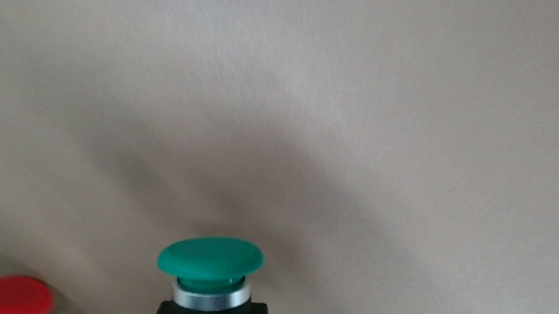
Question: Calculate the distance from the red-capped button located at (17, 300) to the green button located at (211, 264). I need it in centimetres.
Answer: Approximately 12.8 cm.

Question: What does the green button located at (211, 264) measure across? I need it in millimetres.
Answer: About 38 mm, judging by the image.

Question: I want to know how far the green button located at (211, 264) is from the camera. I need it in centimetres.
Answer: Its depth is about 14.0 cm.

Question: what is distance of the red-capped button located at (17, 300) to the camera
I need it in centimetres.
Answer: I'd say 20.2 cm.

